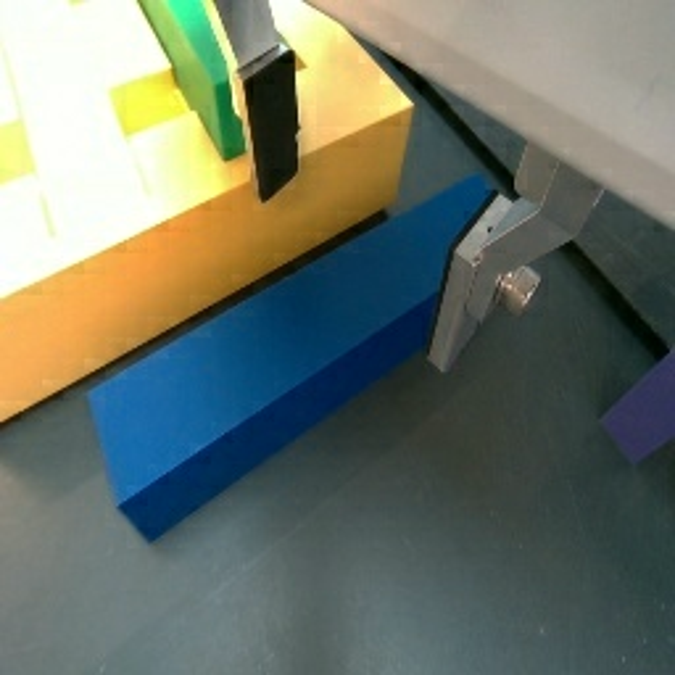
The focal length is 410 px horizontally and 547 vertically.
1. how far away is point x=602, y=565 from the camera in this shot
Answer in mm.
170mm
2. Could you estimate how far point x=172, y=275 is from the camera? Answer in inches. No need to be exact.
7in
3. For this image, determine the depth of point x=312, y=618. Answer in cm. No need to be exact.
15cm
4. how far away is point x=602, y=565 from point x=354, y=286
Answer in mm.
136mm
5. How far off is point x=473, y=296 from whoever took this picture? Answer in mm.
120mm
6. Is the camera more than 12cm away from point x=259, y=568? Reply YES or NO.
YES
